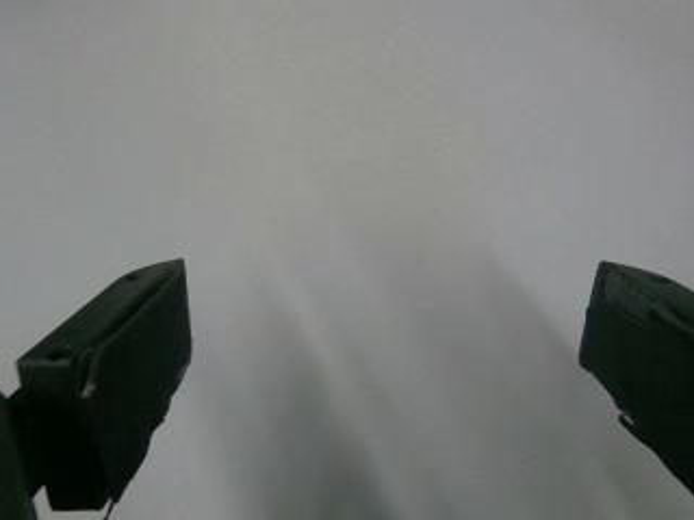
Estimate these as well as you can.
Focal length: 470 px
[INFO] depth reading for the point at (72, 232): 192 millimeters
[INFO] nearest pick (the point at (541, 388), the point at (220, 31)): the point at (541, 388)
[INFO] est. distance the point at (406, 189) to the point at (250, 202): 67 millimeters
[INFO] estimated depth of the point at (250, 202): 200 millimeters
[INFO] front-most of the point at (120, 369), the point at (406, 189): the point at (120, 369)
[INFO] depth at the point at (662, 109): 228 millimeters
